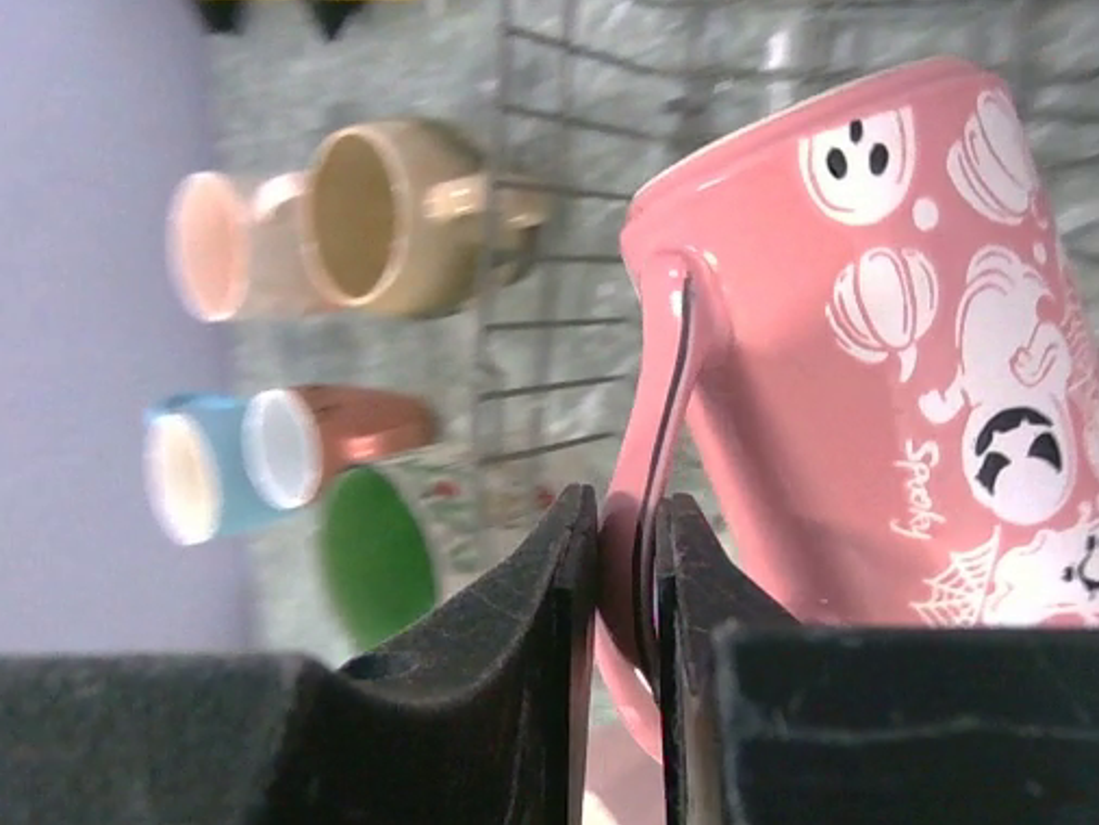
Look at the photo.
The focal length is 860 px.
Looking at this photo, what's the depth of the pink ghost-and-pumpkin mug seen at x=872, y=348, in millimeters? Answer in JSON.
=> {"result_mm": 138}
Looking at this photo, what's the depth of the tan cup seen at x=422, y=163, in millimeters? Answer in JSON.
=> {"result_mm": 393}
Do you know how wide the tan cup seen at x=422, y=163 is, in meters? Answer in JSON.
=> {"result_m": 0.126}
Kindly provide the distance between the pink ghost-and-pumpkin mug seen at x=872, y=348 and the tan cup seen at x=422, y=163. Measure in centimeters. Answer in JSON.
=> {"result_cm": 31.1}
